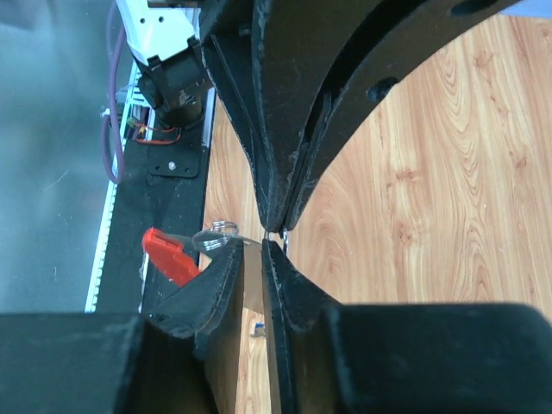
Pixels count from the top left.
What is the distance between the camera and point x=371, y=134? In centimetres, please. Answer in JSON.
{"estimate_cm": 55.8}

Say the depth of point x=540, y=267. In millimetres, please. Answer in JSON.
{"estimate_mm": 519}

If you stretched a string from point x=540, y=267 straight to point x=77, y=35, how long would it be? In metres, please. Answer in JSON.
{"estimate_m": 0.760}

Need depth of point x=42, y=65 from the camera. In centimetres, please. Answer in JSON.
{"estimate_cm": 53.7}

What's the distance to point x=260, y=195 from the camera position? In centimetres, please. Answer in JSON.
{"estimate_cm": 15.2}

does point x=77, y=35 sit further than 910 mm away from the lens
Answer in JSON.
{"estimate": false}

